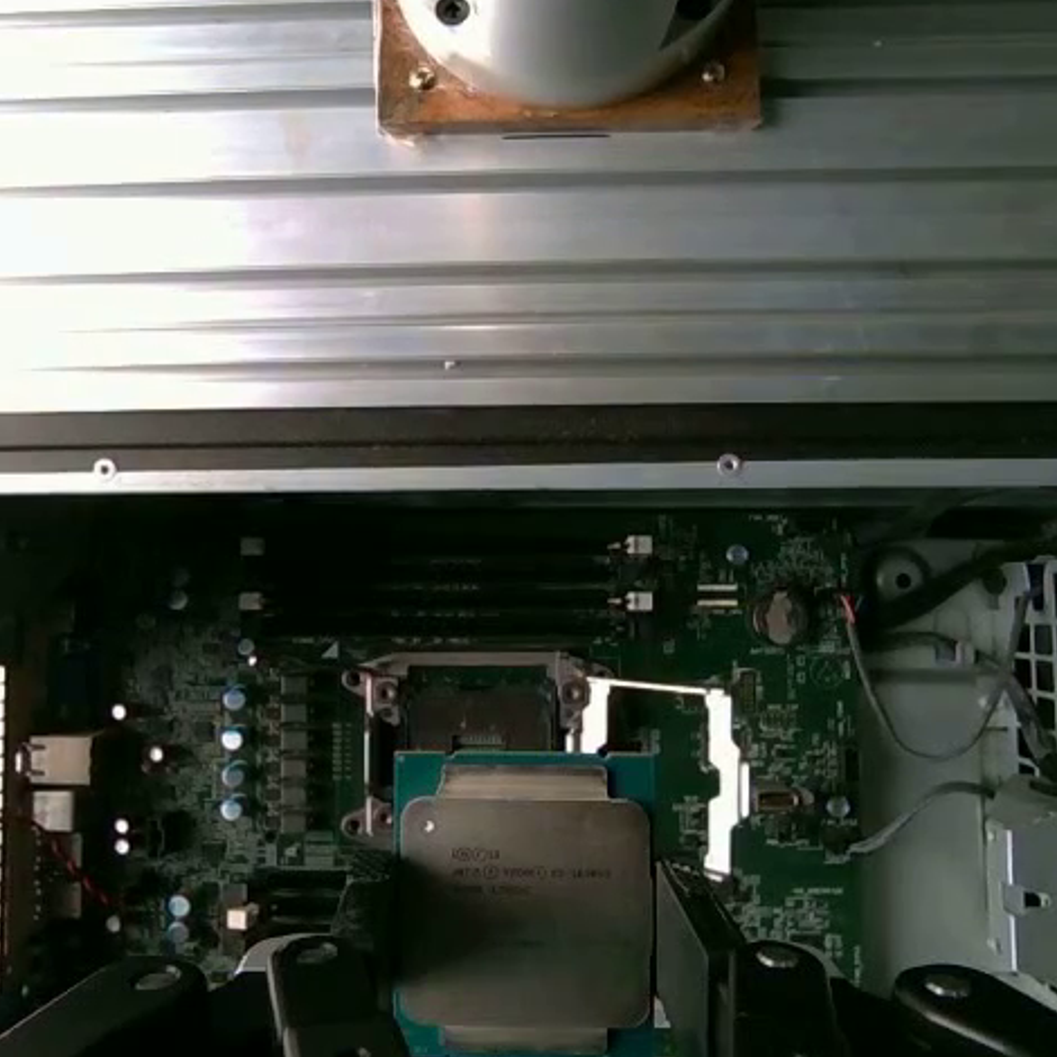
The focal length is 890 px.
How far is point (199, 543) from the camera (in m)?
0.345
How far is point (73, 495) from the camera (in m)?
0.201
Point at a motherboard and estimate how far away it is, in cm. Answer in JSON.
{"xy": [286, 648], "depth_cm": 34.2}
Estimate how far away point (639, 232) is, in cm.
37.0
